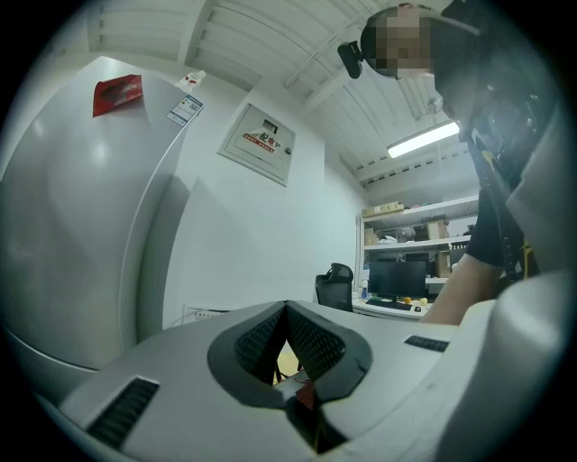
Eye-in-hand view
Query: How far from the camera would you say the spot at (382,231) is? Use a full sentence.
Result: In camera coordinates, the spot at (382,231) has a depth of 2.061 m.
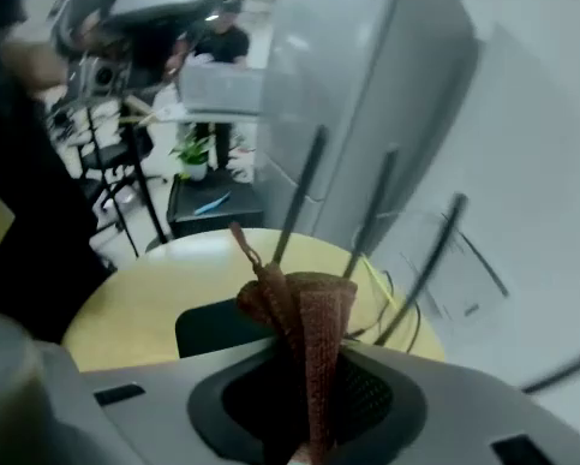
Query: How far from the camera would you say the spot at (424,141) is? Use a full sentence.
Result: In camera coordinates, the spot at (424,141) has a depth of 0.587 m.
